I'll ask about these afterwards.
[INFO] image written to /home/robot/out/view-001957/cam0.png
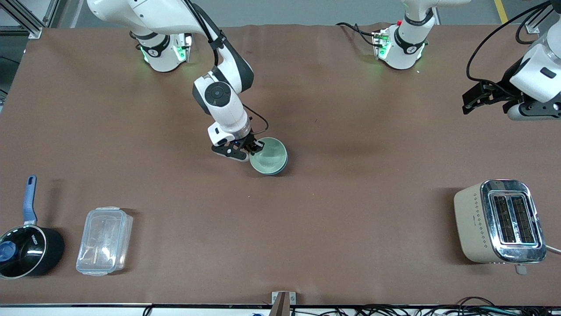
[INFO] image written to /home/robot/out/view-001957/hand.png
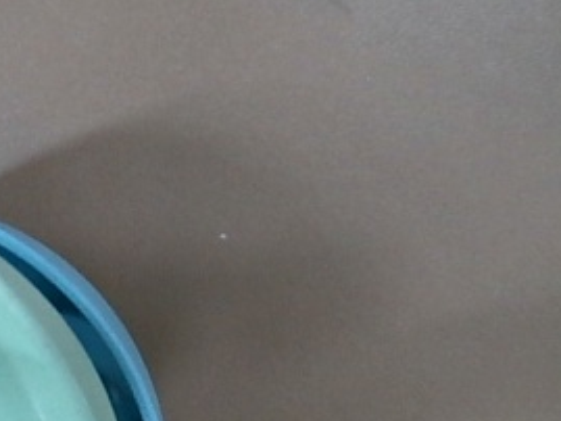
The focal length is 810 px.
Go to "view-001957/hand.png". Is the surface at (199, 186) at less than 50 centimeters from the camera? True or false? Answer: True.
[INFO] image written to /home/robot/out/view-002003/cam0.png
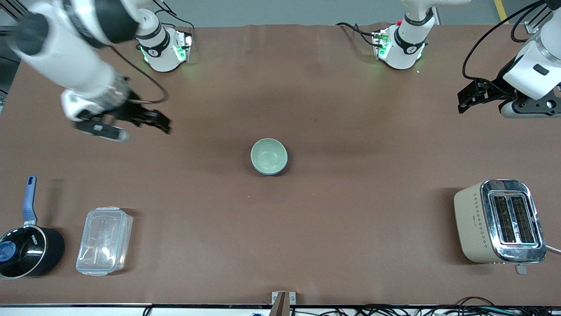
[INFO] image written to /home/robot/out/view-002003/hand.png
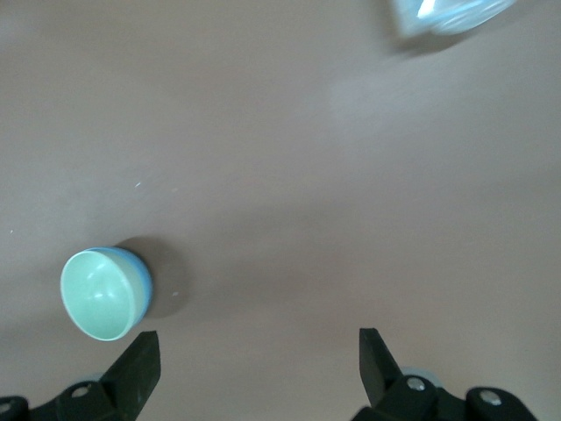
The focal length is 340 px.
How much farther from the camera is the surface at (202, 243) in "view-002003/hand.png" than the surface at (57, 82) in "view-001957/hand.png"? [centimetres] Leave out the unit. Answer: 31.0
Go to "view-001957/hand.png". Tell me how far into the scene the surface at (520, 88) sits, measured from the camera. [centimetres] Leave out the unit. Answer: 21.5
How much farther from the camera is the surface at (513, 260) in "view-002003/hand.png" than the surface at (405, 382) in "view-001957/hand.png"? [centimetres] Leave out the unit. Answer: 25.5
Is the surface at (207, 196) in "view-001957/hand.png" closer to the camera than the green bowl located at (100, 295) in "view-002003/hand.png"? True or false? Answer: True.
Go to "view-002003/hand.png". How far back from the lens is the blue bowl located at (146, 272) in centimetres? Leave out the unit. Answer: 49.9
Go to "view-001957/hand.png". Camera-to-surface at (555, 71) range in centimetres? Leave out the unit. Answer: 21.4
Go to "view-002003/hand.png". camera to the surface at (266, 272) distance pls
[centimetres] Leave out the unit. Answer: 52.3
